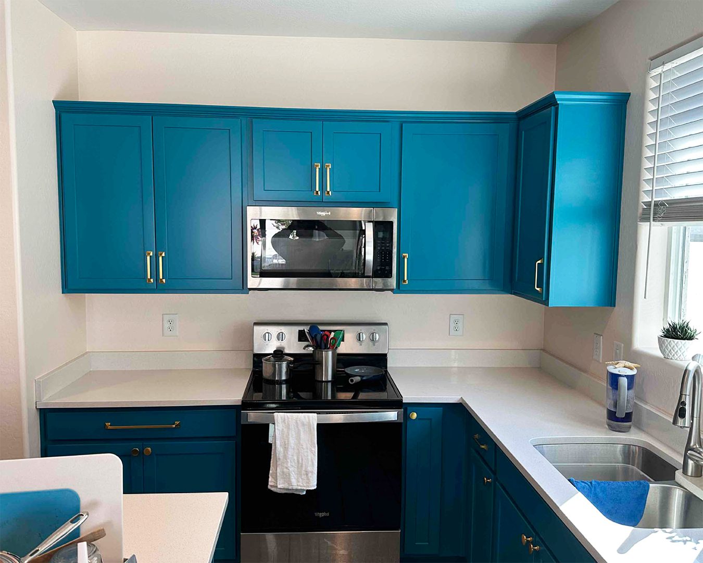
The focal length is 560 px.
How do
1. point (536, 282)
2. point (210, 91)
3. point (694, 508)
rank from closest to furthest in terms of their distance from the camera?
point (694, 508) < point (536, 282) < point (210, 91)

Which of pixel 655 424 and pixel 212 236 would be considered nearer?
pixel 655 424

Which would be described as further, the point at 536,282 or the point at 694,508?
the point at 536,282

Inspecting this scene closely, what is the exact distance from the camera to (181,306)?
2979 millimetres

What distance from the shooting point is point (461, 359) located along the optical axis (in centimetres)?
309

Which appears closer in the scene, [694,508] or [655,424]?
[694,508]

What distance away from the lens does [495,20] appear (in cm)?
262

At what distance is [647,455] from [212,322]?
2.09 metres

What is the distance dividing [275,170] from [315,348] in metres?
0.87

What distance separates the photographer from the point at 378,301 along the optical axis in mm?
3047

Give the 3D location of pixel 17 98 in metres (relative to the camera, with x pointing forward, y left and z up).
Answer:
(2.22, 1.32, 0.72)

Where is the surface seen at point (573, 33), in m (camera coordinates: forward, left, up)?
(2.76, -1.09, 1.22)

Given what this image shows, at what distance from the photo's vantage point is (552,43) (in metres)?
2.95

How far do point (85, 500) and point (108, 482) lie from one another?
2.1 inches

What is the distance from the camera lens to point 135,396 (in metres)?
2.48

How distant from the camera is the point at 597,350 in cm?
251

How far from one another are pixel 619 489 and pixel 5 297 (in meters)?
2.31

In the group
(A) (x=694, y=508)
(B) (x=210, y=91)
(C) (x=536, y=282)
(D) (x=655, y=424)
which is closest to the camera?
(A) (x=694, y=508)

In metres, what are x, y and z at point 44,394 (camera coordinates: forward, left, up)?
(2.41, 1.32, -0.48)

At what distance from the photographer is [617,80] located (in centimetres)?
237

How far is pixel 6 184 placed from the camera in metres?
2.20

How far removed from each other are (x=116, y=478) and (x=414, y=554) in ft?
6.41

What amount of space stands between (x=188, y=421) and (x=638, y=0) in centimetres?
254
